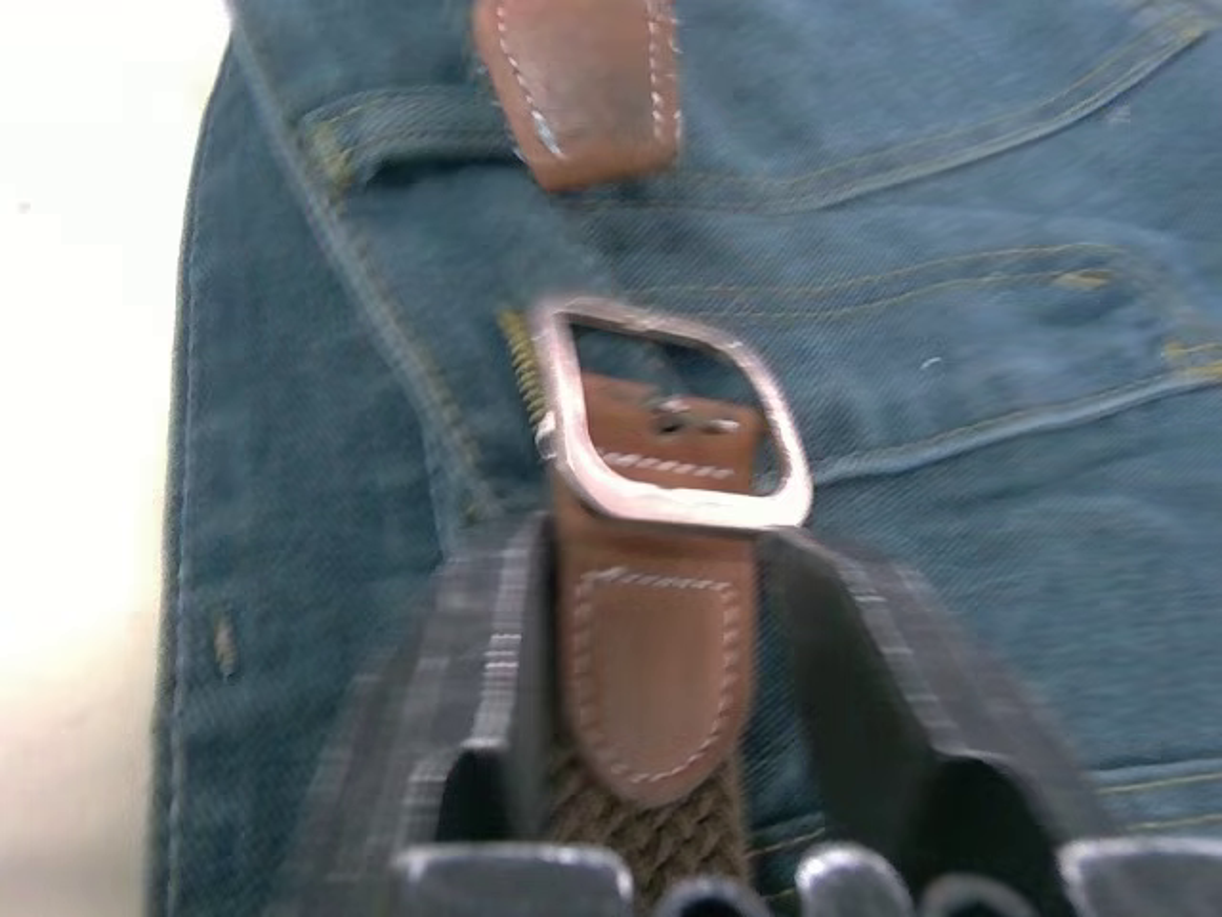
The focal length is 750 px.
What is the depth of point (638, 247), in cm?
14.0
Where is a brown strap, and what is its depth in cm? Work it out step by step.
Location: (579, 67)
Edge pixels: (499, 95), (676, 95)
Size in pixels = 676 - 499 = 177 px
Physical size ≈ 3.2 cm
Depth = focal length · physical size / size in pixels = 750 · 3.2 / 177 = 13.6 cm
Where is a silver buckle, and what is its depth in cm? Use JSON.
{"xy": [634, 501], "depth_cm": 9.3}
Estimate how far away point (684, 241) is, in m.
0.14
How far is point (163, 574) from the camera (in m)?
0.11
